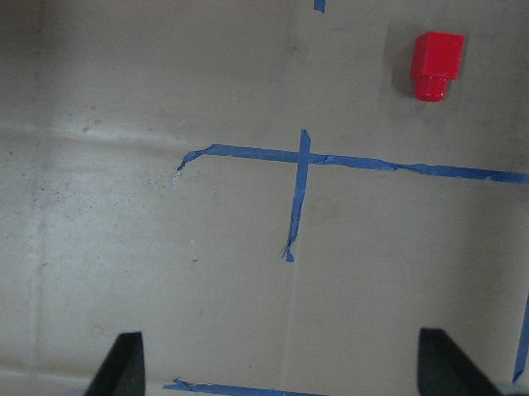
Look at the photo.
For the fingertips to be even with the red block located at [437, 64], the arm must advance 24.0 cm.
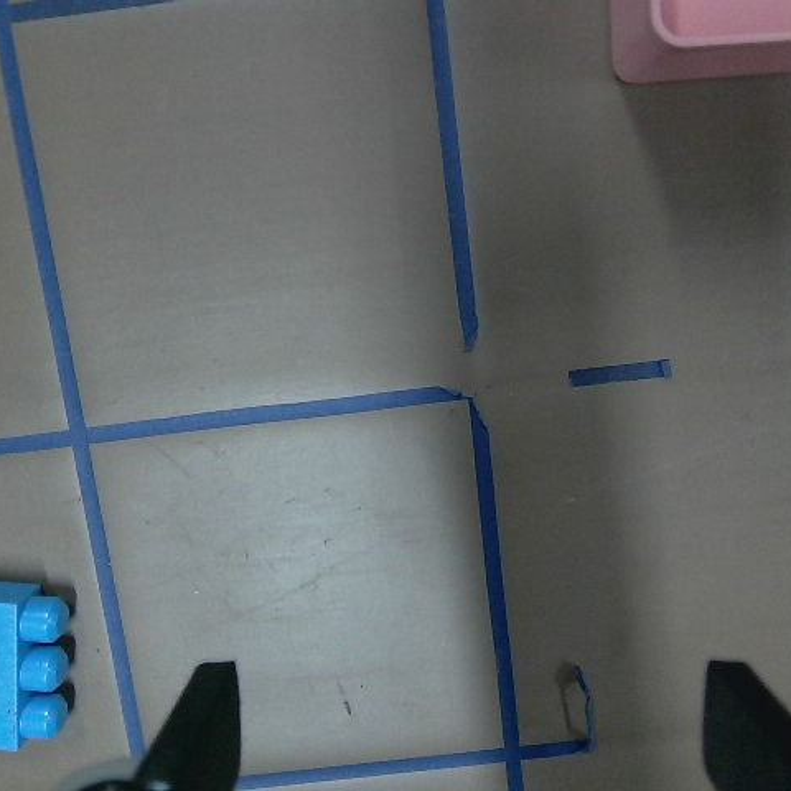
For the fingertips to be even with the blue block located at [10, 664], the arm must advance 27.4 cm.
